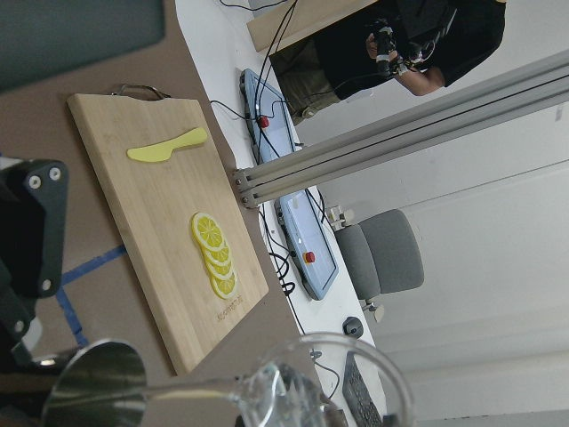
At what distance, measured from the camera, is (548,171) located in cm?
223.8

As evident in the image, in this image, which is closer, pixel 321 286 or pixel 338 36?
pixel 321 286

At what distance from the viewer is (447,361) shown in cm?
242.9

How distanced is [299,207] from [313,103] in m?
0.684

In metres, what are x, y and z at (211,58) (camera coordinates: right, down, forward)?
(-0.180, -0.372, 0.995)

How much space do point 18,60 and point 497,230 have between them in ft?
8.777

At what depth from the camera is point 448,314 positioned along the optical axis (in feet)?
8.674

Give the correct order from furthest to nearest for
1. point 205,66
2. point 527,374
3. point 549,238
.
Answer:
point 549,238, point 527,374, point 205,66

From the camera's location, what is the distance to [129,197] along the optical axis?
1.505 ft

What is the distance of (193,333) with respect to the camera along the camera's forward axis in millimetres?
488

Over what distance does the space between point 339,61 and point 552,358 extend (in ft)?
6.358

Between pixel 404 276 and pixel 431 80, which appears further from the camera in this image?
pixel 404 276

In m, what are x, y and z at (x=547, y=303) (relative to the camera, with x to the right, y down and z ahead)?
(1.540, 0.540, 2.412)

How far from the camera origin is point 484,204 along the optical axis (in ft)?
7.863

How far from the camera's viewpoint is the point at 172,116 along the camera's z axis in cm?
57.0

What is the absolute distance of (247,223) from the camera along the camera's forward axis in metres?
0.689

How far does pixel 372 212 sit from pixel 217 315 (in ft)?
7.259

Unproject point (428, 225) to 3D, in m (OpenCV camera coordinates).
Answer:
(0.888, 0.083, 2.546)

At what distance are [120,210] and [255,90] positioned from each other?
2.412ft

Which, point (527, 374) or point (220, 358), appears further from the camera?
point (527, 374)

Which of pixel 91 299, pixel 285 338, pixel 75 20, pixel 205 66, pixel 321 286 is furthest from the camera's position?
pixel 321 286

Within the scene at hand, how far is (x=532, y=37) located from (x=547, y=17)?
0.110m

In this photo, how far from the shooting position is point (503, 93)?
543 millimetres
